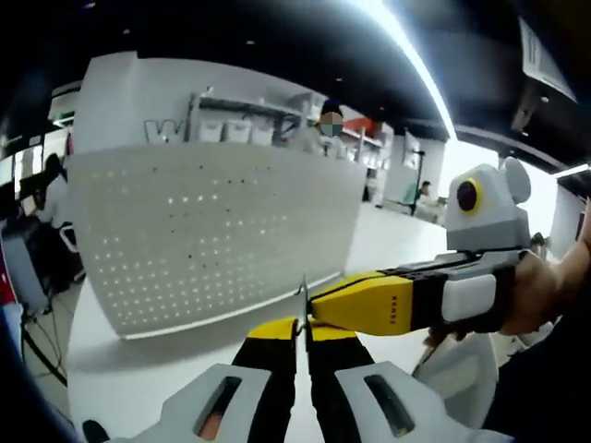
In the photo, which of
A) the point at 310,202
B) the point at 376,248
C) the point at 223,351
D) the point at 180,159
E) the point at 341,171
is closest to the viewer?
the point at 180,159

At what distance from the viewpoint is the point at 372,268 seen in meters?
0.722

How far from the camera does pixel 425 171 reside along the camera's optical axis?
14.726 ft

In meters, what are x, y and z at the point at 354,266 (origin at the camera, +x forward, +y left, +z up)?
(0.726, -0.215, -0.157)

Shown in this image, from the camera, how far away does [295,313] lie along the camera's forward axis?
0.458 meters

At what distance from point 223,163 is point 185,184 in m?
0.073

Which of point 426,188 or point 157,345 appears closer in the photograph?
point 157,345

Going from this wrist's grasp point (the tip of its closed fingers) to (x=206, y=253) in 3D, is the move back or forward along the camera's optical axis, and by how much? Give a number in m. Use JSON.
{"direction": "forward", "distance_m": 0.207}

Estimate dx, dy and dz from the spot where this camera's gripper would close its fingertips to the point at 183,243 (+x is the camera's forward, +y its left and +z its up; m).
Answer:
(0.172, 0.195, 0.020)

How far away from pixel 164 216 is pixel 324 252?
425mm

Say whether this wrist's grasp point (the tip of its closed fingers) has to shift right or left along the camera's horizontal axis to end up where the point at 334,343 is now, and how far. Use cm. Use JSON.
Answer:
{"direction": "right", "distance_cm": 1.9}

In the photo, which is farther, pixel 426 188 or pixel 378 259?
pixel 426 188

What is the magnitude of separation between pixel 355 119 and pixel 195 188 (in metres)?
4.636

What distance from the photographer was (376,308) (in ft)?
0.252

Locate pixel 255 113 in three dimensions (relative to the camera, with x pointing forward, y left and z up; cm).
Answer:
(253.3, 63.8, 167.0)

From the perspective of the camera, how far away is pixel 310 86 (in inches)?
117.62

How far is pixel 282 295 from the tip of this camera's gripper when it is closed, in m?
0.408

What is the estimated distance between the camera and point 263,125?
2.719 meters

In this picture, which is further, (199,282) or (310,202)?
(310,202)

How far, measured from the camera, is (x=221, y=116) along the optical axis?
89.33 inches

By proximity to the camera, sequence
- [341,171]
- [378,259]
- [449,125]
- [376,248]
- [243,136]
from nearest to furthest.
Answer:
1. [341,171]
2. [378,259]
3. [376,248]
4. [243,136]
5. [449,125]

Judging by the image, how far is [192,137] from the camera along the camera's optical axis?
1.720 metres

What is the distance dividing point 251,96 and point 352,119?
8.133ft

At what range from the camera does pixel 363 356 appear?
0.063m

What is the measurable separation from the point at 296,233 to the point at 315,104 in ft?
9.780

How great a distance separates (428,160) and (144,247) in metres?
5.981

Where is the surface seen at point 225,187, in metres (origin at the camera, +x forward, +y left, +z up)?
(0.318, 0.124, 0.065)
